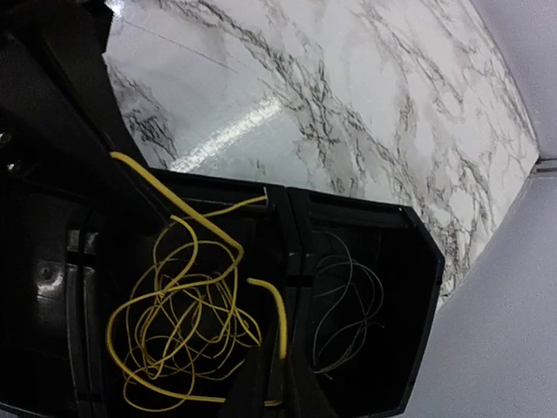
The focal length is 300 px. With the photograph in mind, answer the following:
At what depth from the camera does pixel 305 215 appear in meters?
0.193

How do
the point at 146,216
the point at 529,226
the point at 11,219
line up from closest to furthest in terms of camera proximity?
the point at 146,216 → the point at 11,219 → the point at 529,226

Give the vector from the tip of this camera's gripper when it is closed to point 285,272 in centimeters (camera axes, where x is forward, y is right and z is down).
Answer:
(7.0, 0.7, -1.6)

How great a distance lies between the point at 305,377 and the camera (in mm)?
71

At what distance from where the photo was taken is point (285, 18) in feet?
0.791

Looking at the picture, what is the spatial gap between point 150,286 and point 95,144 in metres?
0.165

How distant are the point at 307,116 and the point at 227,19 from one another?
113 millimetres

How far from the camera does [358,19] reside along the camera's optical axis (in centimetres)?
26.2

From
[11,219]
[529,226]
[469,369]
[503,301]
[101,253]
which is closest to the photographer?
[101,253]

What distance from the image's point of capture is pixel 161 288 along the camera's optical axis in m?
0.213

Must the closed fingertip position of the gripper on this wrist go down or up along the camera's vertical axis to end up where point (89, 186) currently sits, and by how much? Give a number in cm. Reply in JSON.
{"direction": "up", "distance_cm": 5.9}

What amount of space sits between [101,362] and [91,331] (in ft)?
0.070

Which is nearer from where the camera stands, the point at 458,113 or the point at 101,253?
the point at 101,253

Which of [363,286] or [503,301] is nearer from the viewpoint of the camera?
[363,286]

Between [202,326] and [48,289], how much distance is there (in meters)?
0.133

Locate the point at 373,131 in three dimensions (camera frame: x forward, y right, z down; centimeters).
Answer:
(26.8, 9.7, -7.2)

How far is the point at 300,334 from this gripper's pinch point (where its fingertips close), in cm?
7.9

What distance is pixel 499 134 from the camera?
0.331 metres

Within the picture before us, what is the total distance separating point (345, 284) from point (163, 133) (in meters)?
0.201

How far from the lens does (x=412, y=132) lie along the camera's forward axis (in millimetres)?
281

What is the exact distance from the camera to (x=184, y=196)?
0.184 meters

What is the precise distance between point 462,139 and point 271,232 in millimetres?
274

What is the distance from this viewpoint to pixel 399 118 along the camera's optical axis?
0.908ft

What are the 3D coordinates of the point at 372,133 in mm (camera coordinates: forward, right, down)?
(267, 95, -69)

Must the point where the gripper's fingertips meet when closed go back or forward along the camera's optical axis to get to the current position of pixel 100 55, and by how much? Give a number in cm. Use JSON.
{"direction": "back", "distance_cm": 1.8}

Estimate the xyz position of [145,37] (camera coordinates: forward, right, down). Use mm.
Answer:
(209, -105, -141)

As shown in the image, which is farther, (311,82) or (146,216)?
(311,82)
